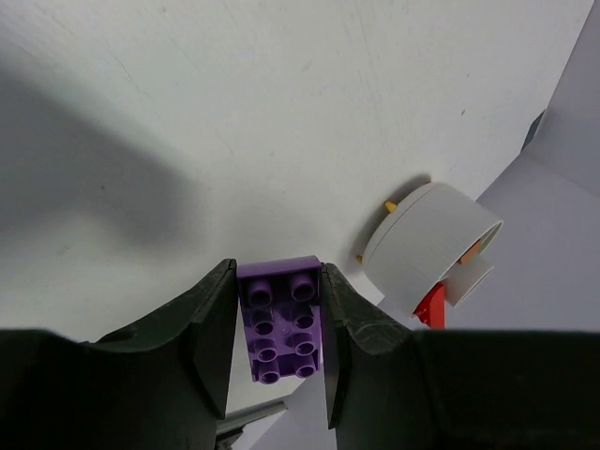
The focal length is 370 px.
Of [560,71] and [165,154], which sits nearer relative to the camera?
[165,154]

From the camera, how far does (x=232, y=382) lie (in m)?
0.454

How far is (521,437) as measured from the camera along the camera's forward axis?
0.028 metres

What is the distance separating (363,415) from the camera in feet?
0.215

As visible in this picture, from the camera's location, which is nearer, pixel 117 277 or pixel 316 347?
pixel 316 347

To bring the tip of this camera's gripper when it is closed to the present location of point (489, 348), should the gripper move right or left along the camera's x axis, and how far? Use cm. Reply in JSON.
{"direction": "right", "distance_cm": 2.3}

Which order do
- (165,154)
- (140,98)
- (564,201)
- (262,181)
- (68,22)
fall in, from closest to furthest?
1. (68,22)
2. (140,98)
3. (165,154)
4. (262,181)
5. (564,201)

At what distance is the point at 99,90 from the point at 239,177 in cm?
9.3

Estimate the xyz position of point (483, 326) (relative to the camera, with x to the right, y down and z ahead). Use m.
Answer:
(0.370, 0.191, 0.710)

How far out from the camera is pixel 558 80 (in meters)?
0.543

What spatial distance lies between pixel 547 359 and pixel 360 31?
0.208m

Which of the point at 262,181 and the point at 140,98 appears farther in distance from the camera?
the point at 262,181

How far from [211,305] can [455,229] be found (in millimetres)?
319

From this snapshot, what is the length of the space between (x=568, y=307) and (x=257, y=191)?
706mm

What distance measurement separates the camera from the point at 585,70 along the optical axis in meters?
0.507

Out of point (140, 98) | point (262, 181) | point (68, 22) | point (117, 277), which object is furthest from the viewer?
point (262, 181)

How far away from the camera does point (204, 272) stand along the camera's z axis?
0.838ft

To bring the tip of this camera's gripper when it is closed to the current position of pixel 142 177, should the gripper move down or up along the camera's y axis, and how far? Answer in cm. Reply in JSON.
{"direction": "up", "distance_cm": 4.0}

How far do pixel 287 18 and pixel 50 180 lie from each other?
0.400 ft

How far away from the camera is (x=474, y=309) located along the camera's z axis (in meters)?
0.723

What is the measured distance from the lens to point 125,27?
12.5 cm

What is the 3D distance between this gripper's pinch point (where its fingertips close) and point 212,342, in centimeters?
5.6

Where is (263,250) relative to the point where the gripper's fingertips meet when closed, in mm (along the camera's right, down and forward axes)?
(-17, 1, 140)

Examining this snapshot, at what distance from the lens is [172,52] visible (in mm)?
141

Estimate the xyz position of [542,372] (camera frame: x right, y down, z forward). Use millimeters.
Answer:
(22, 12, 32)

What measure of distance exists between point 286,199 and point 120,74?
14.7cm

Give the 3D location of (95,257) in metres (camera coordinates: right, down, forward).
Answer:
(-0.099, 0.014, 0.182)
